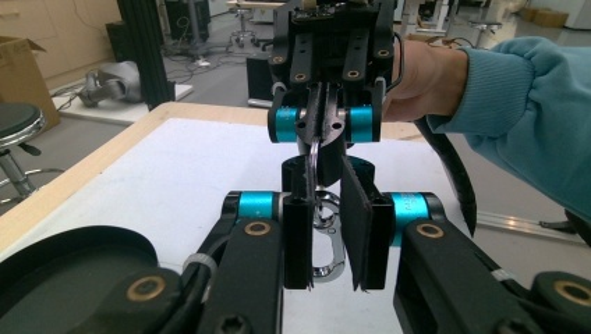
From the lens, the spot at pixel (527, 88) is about 245 millimeters away.
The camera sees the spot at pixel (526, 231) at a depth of 1158 millimeters.
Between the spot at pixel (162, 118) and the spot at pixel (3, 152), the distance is 835 millimeters.
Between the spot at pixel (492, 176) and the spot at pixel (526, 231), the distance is 373 millimeters.
